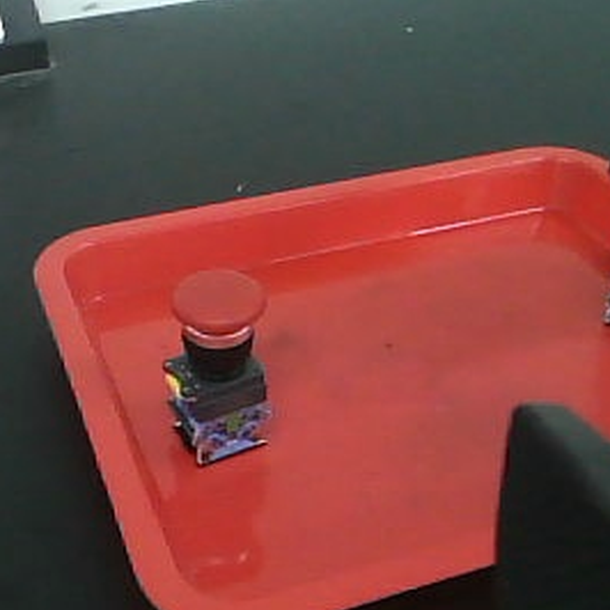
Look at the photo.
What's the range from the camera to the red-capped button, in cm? 45.2 centimetres
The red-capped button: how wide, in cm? 3.7 centimetres
